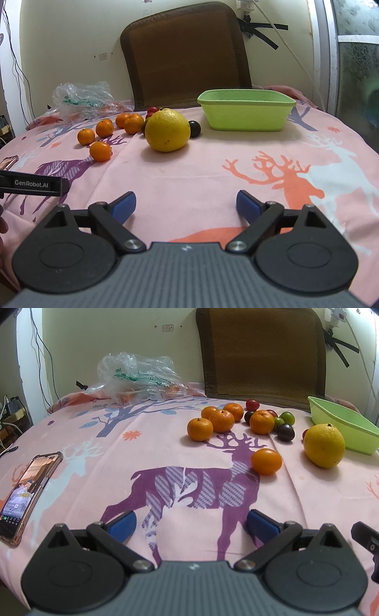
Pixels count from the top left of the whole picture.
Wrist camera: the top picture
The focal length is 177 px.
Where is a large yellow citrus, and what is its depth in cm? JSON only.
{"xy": [167, 130], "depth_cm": 22.5}
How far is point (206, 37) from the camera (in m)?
0.455
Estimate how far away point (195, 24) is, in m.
0.440
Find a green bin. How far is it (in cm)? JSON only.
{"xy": [246, 113], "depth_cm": 26.2}
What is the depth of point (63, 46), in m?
0.515
